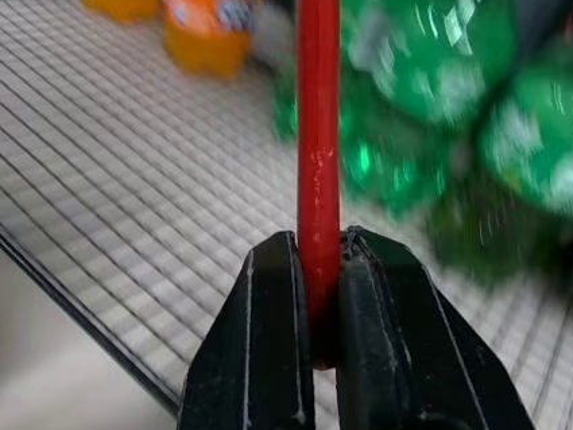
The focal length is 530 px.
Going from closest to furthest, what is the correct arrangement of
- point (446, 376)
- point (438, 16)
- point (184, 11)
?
point (446, 376) → point (438, 16) → point (184, 11)

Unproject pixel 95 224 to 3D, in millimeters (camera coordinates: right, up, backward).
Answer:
(-85, -4, -235)

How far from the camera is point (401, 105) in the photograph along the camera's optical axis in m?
0.273

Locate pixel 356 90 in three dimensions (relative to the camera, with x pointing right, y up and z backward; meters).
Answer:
(0.039, 0.070, -0.299)

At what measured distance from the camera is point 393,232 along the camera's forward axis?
0.308 meters

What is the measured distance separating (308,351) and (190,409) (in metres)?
0.015

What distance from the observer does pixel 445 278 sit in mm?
294

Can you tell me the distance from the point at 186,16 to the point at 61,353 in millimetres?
235

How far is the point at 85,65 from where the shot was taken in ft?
1.120

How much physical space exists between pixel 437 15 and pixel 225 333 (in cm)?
23.4

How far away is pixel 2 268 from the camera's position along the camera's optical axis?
200 mm

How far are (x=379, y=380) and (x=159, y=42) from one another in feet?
1.277

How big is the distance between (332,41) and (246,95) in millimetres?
310

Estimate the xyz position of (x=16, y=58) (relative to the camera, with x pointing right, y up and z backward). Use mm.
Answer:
(-168, 98, -322)

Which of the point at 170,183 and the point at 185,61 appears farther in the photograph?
the point at 185,61

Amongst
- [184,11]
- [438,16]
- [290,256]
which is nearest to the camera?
[290,256]

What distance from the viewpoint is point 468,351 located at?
0.219 ft

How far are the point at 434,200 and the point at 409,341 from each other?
0.809 ft

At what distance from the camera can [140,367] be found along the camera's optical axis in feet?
0.619

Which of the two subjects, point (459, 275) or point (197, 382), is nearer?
point (197, 382)

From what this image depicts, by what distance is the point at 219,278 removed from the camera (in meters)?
0.236

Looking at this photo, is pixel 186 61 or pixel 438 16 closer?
pixel 438 16

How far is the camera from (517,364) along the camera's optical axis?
0.256 m
